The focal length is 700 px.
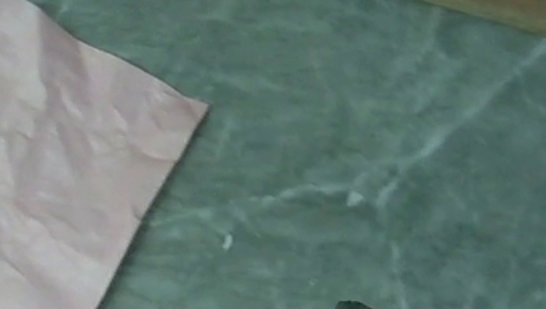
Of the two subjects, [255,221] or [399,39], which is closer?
[255,221]

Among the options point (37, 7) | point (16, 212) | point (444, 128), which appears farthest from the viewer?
point (444, 128)

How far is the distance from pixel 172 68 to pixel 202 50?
0.84 inches

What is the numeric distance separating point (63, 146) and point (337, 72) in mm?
165

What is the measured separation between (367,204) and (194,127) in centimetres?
10.6

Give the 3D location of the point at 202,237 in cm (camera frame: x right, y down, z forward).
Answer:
(-4.0, 4.6, 38.0)

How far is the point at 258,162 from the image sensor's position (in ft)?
1.309

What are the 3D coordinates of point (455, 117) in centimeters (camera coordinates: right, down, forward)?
(10.1, -2.0, 42.5)

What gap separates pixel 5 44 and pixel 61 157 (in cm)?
7.4

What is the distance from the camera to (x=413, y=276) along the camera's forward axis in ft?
1.278

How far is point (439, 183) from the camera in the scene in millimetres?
410

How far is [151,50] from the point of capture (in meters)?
0.414

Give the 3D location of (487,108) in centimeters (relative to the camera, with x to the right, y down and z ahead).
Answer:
(12.0, -2.5, 42.9)

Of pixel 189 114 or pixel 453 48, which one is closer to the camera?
pixel 189 114

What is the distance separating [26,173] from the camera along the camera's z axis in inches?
14.57

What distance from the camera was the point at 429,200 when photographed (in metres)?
0.406

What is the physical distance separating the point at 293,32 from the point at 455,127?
0.353ft

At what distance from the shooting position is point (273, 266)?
380 mm

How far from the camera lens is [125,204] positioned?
371 millimetres

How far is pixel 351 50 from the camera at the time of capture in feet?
1.411

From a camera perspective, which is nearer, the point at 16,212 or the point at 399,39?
the point at 16,212

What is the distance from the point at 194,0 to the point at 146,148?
0.329 ft

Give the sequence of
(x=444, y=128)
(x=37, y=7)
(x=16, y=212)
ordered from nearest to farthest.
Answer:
(x=16, y=212) → (x=37, y=7) → (x=444, y=128)
